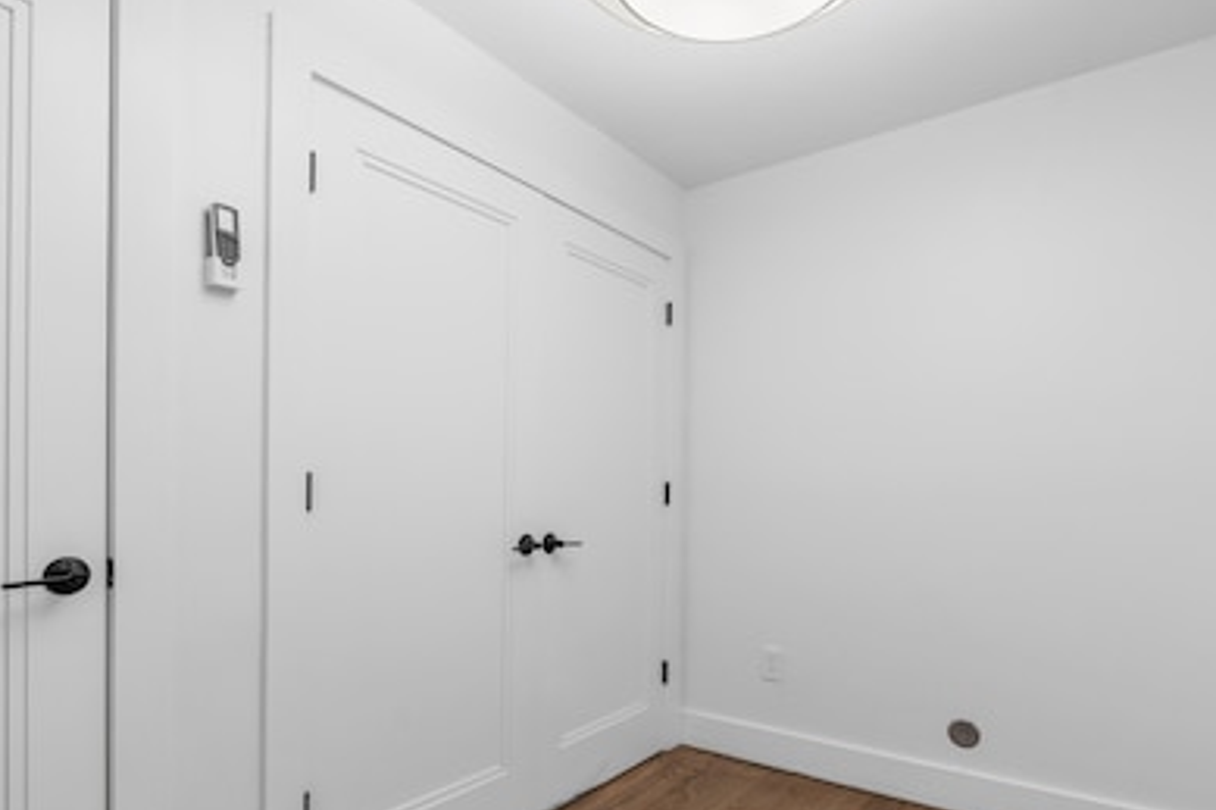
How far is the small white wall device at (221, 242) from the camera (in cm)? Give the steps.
Edges: (223, 202), (222, 293)
True size ≈ 19.7 cm
Size in the image = √((223 - 222)² + (293 - 202)²) = 91 px
Focal length ≈ 690 px
Depth = focal length × true size / size in the image = 690 × 19.7 / 91 = 149.4 cm
